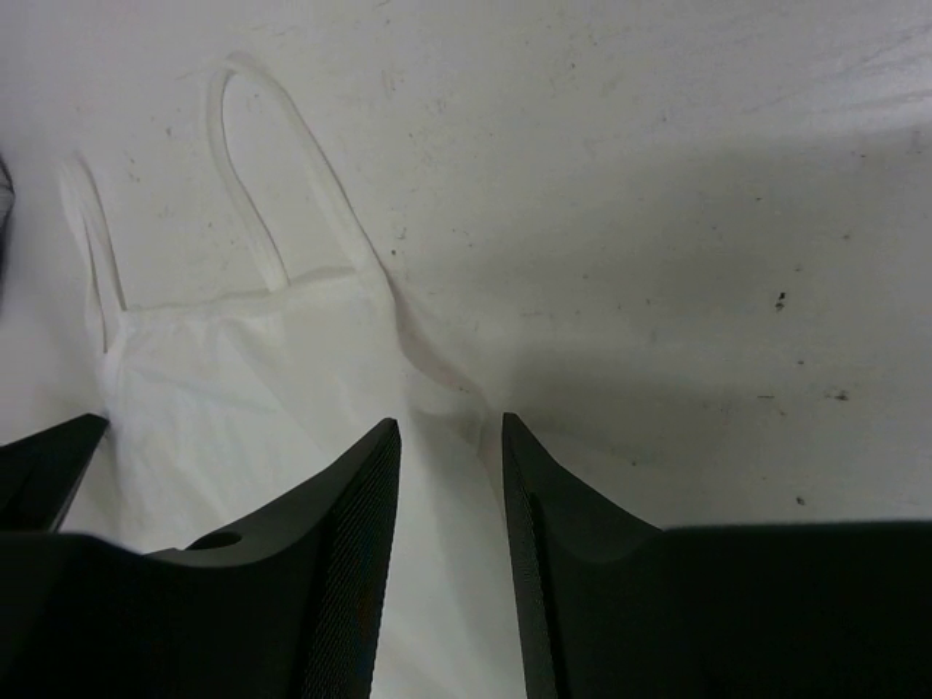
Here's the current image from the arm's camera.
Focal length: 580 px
The white fabric at column 235, row 396 would fall on which page of a book spread, left or right, if the image is printed mirrored?
right
Suppose the picture is rotated 270 degrees counterclockwise. Is the white fabric at column 235, row 396 then in the top or bottom half?
top
